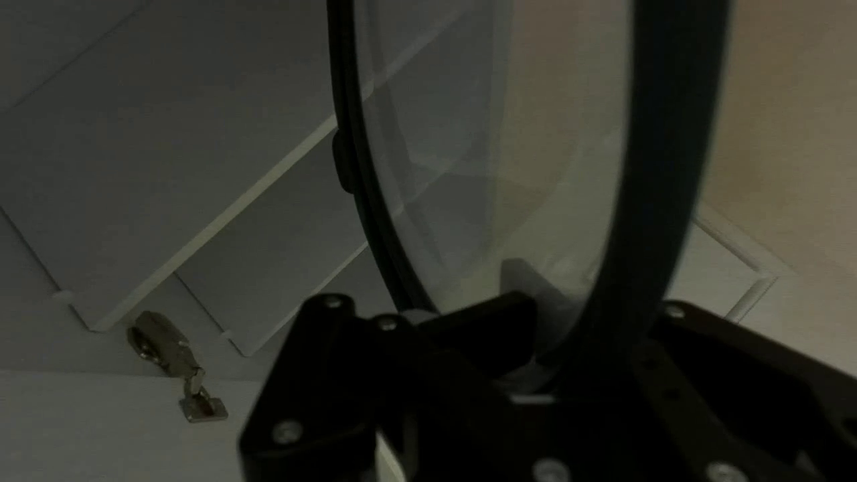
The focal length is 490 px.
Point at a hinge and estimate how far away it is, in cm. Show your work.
Pixel: (168, 345)
Endpoints: (138, 315), (218, 420)
Span in the image = √((218 - 138)² + (420 - 315)²) = 132 px
Real span ≈ 11.1 cm
Depth = focal length · real span / span in the image = 490 · 11.1 / 132 = 41.2 cm
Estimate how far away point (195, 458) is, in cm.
34.1
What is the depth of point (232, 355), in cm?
56.9
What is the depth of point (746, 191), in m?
0.900
